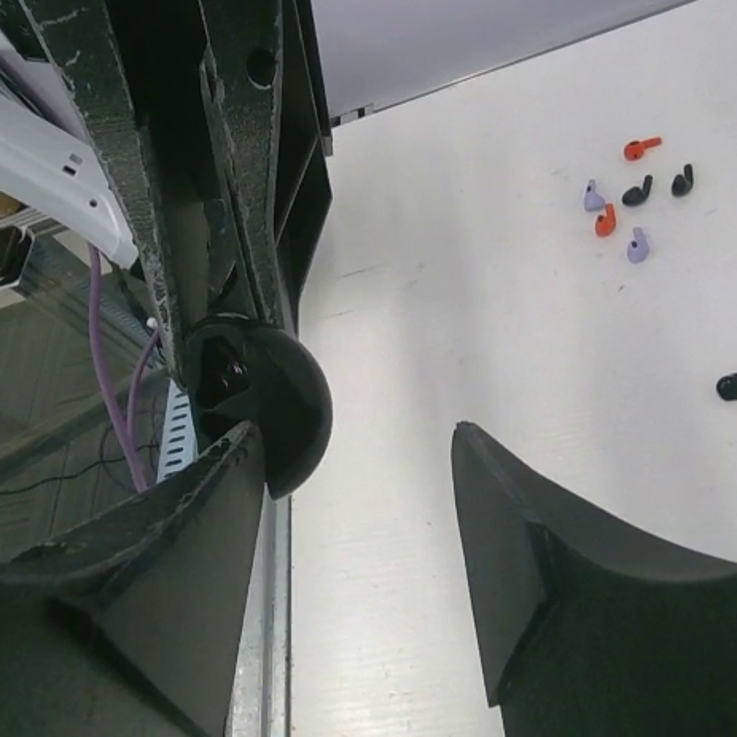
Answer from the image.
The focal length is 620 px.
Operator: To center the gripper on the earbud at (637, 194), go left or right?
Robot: right
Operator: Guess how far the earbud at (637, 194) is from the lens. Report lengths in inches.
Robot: 19.0
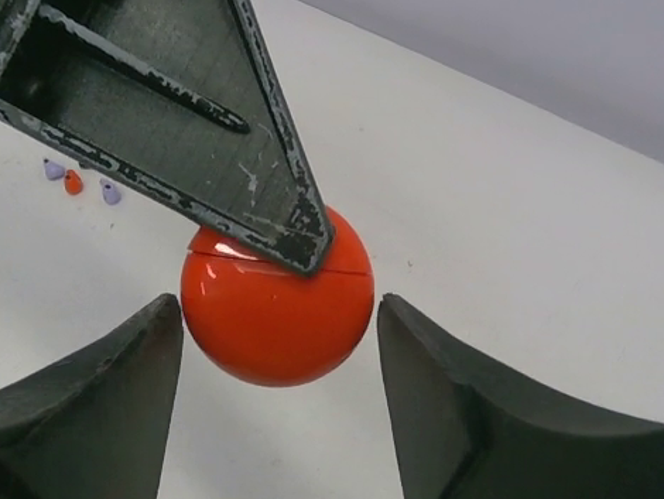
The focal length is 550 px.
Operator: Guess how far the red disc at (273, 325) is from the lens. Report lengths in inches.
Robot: 5.2
